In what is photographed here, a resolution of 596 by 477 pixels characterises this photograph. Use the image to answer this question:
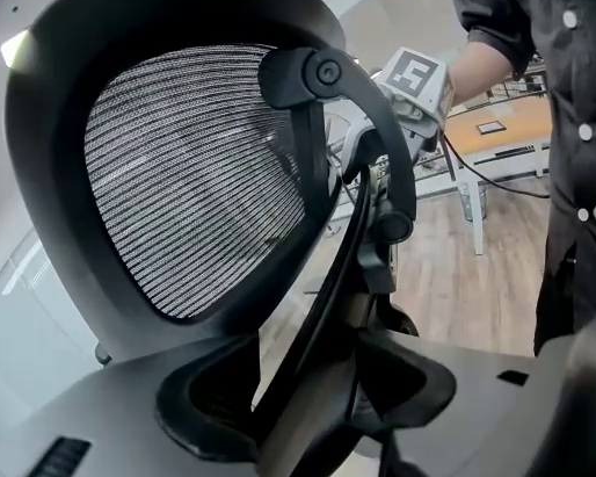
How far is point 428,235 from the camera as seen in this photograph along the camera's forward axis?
3.881 feet

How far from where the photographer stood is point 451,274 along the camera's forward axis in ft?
2.73

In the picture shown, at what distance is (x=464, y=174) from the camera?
3.615ft

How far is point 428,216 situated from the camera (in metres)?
1.33

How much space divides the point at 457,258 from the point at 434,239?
26.4 cm

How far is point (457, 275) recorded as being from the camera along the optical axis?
0.80 m

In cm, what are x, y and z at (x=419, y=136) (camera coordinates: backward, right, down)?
(-18.8, 16.2, -14.2)

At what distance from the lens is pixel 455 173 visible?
1248mm

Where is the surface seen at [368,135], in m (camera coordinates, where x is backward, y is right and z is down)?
(-0.230, 0.103, -0.157)

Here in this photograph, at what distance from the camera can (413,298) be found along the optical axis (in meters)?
0.90

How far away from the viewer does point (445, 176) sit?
1.46 m

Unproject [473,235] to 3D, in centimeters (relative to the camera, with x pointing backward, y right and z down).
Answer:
(-89.1, 122.7, -3.6)

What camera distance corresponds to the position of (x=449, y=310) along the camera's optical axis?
2.295ft
